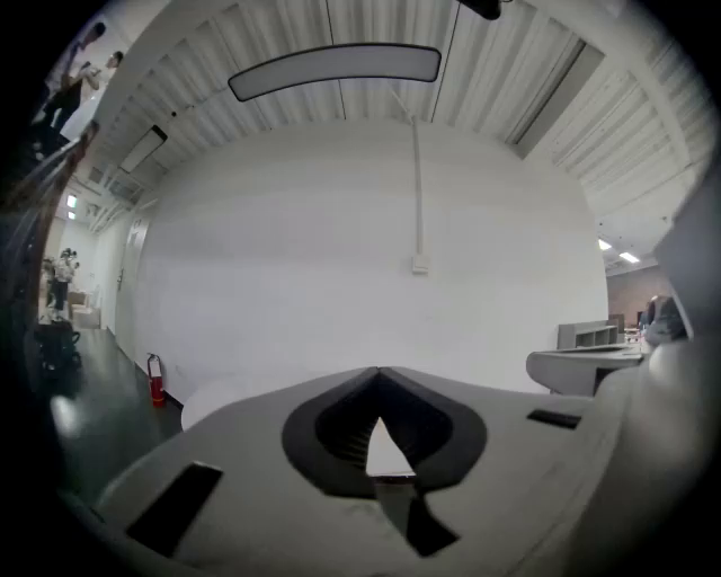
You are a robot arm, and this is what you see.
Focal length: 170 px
Say the depth of pixel x=241, y=157.
1. 50.4cm
2. 106.7cm
2. 106.7cm
Pixel x=332, y=138 is how far from the camera?
1. 104.3cm
2. 29.0cm
3. 54.9cm
1. 104.3cm
what's the real distance pixel x=332, y=138 to pixel x=358, y=316
1. 131.9cm
2. 213.8cm
1. 131.9cm
how far away is pixel x=406, y=343 from the camera in this shot
1. 19.3cm
2. 80.4cm
3. 31.1cm
4. 50.0cm
2. 80.4cm
